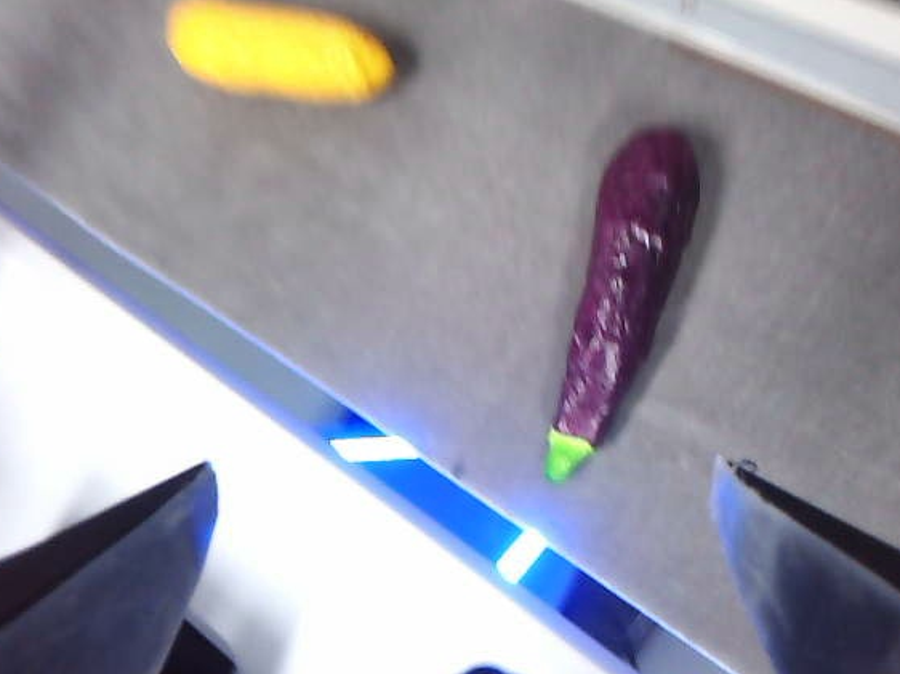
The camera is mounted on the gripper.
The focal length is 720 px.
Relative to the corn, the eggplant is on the right in the image.
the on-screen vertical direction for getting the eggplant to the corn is up
